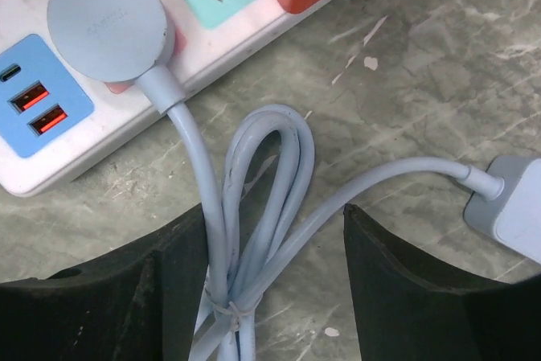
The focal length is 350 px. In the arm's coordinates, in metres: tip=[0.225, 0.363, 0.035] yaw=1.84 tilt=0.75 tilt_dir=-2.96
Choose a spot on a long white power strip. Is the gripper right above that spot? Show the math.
Long white power strip: pixel (37, 143)
Spot straight below the gripper: (276, 205)
Gap right in the image ≈ -0.089 m
Gap up in the image ≈ 0.030 m
Image right, in the arm's axes = (cos(yaw), sin(yaw)) = (cos(1.84), sin(1.84)) = (-0.266, 0.964)
Image up, in the arm's axes = (-sin(yaw), cos(yaw)) = (-0.964, -0.266)
Move = gap right · image right + gap up · image up = -0.089 · (-0.266, 0.964) + 0.030 · (-0.964, -0.266) = (-0.005, -0.094) m
New position = tip + move = (0.225, 0.363) + (-0.005, -0.094) = (0.220, 0.269) m
Distance to move = √((-0.005)² + (-0.094)²) = 0.094 m
Lined up (within 0.02 m)? 0.094 ≥ 0.02, so no
